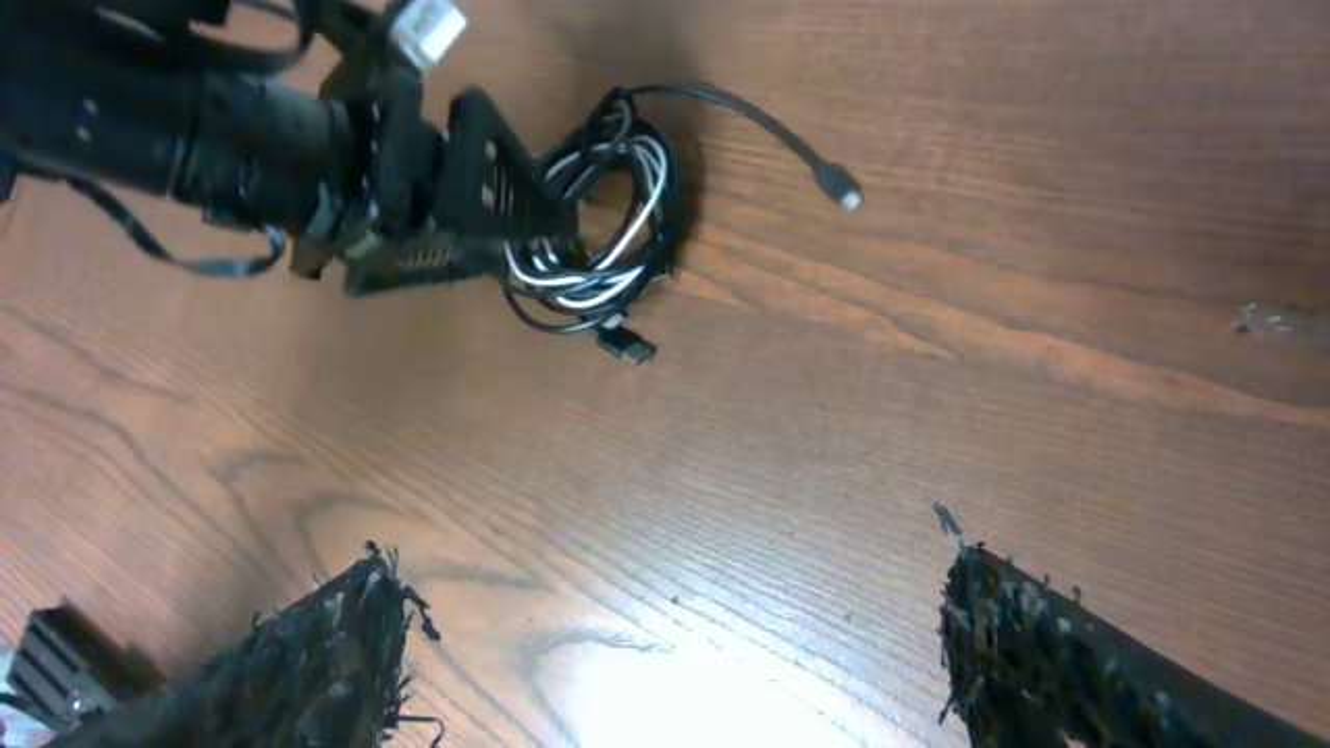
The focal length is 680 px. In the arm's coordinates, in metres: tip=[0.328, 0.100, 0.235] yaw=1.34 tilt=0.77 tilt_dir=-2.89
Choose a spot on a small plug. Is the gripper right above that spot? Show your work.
Small plug: at (838, 183)
Going straight down, the gripper lands at: (874, 561)
Offset right in the picture ≈ -0.005 m
Offset up in the picture ≈ 0.190 m
Picture right, in the arm's axes = (cos(yaw), sin(yaw)) = (cos(1.34), sin(1.34)) = (0.229, 0.973)
Picture up, in the arm's axes = (-sin(yaw), cos(yaw)) = (-0.973, 0.229)
Move = offset right * picture right + offset up * picture up = -0.005 * (0.229, 0.973) + 0.190 * (-0.973, 0.229) = (-0.186, 0.039) m
Goal = tip + move = (0.328, 0.100) + (-0.186, 0.039) = (0.142, 0.139) m
Distance to move = sqrt((-0.186)^2 + 0.039^2) = 0.190 m
Lined up (within 0.02 m)? 0.190 >= 0.02, so no
